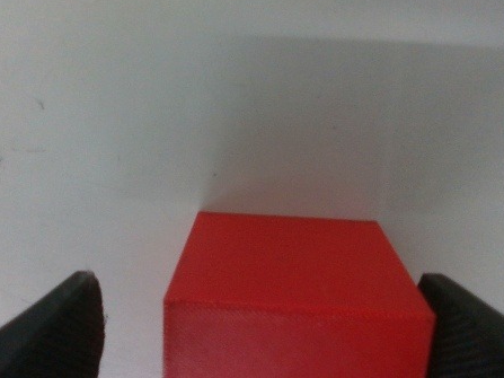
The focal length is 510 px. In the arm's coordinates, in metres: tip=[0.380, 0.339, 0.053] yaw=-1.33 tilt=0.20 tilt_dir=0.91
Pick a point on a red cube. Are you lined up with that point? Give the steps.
Red cube: at (295, 293)
Where the gripper would land: (256, 310)
Gap right in the picture ~ 0.009 m
Gap up in the picture ~ 0.011 m
Picture right, in the arm's axes = (cos(yaw), sin(yaw)) = (cos(-1.33), sin(-1.33)) = (0.238, -0.971)
Picture up, in the arm's axes = (-sin(yaw), cos(yaw)) = (0.971, 0.238)
Move = gap right * picture right + gap up * picture up = 0.009 * (0.238, -0.971) + 0.011 * (0.971, 0.238) = (0.013, -0.006) m
New position = tip + move = (0.380, 0.339) + (0.013, -0.006) = (0.393, 0.333) m
Length of the move = sqrt(0.013**2 + (-0.006)**2) = 0.014 m
Lined up (within 0.02 m)? 0.014 < 0.02, so yes
